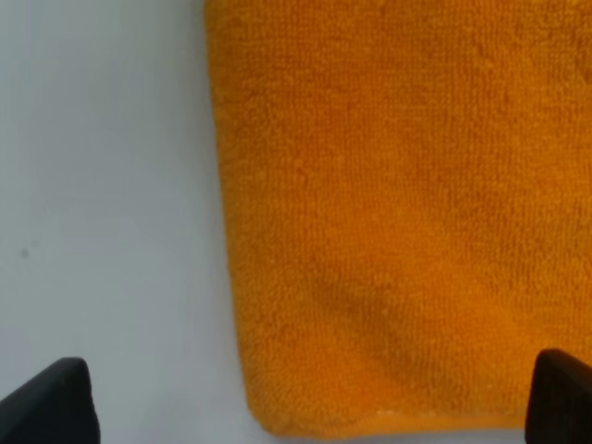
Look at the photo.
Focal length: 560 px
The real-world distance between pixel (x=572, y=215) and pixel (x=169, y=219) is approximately eleven centimetres.
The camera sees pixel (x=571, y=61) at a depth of fourteen centimetres.
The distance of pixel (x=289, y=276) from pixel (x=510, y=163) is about six centimetres.
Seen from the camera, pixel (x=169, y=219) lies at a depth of sixteen centimetres.
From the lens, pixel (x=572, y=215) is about fifteen centimetres away.
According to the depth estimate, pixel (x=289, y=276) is fourteen centimetres from the camera.
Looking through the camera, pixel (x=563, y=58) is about fourteen centimetres away.
